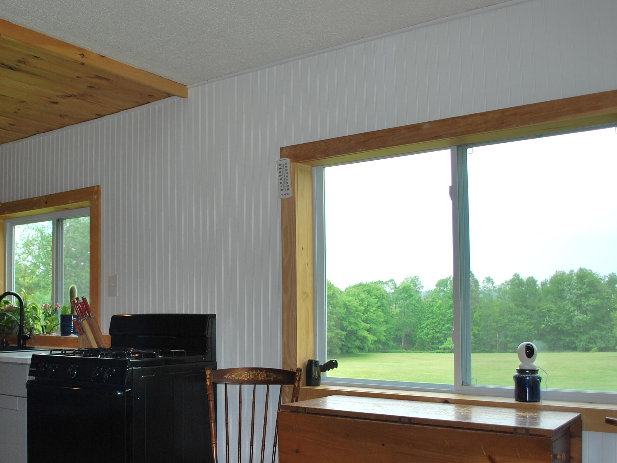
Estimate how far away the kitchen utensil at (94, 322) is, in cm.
393.3
